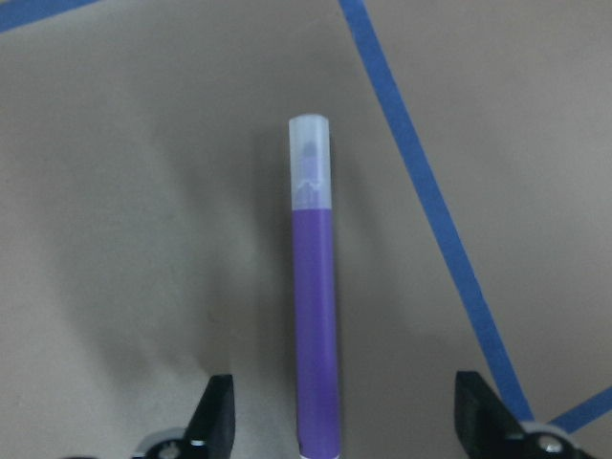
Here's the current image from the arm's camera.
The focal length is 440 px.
Depth of the point at column 44, row 289 from the viewer? Answer in a sentence.
Answer: The camera is 0.162 m from the point at column 44, row 289.
how far apart the point at column 67, row 81 and the point at column 589, row 274
Tell me briefly.
Answer: About 0.232 m.
Compute the norm of the vector from the point at column 258, row 386 to the point at column 396, row 316. Tell me briefly.
Answer: ~0.062 m
Along the viewing direction, how far away is the point at column 258, row 386? Tell me briefly.
Answer: Roughly 0.173 m from the viewpoint.
